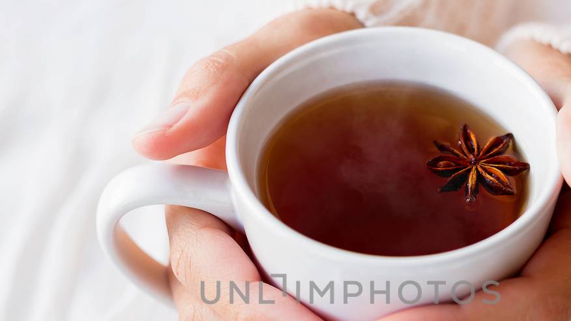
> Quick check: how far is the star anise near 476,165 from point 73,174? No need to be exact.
It comes to 177 millimetres.
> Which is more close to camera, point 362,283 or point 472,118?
Should be point 362,283.
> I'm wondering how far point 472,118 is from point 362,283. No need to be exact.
Around 78 millimetres.
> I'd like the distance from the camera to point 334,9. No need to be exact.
I'd estimate 415 millimetres.
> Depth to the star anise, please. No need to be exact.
349 millimetres.
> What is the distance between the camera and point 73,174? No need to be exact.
Somewhere near 458 millimetres.
